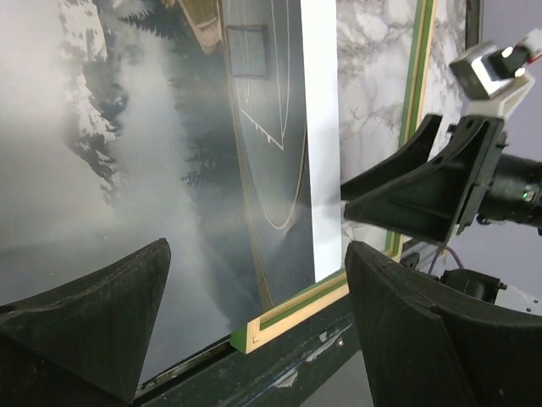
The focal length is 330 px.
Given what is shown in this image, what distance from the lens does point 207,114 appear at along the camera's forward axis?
0.731 ft

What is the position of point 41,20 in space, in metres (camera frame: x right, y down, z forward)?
(-0.104, -0.084, 0.148)

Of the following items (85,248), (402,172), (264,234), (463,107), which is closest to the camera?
(85,248)

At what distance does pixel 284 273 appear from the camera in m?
0.293

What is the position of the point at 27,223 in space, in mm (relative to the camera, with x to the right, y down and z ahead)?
(-118, 8, 158)

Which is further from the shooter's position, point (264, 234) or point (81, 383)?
point (264, 234)

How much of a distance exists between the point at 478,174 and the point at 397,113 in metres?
0.244

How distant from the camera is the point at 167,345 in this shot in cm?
22.8

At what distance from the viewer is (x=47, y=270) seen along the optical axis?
6.62 inches

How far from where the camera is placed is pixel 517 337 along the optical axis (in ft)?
0.154

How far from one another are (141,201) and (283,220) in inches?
4.70

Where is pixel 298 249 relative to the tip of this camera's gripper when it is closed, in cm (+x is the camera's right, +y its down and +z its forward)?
(2.9, 1.9, 14.9)

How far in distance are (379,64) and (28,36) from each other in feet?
1.166

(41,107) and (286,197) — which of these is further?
(286,197)

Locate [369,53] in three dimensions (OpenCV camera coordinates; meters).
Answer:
(0.109, -0.173, 0.372)

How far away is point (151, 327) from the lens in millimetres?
126

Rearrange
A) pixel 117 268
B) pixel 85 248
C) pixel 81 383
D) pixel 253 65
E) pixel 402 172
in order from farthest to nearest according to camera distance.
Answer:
1. pixel 402 172
2. pixel 253 65
3. pixel 85 248
4. pixel 117 268
5. pixel 81 383

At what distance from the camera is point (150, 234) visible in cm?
20.9

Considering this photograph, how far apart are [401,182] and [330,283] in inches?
6.61

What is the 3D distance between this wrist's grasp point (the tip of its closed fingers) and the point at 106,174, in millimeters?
99

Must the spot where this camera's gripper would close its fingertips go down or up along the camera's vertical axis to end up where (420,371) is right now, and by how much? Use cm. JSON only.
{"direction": "down", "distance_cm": 2.0}

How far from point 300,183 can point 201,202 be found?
9.0 centimetres

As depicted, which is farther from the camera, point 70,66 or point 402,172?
point 402,172

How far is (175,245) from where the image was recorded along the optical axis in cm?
22.3

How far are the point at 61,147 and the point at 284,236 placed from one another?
176mm

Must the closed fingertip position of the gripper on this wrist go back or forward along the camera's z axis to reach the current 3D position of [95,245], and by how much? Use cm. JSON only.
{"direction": "forward", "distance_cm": 3.5}

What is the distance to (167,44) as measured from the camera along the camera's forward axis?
194mm
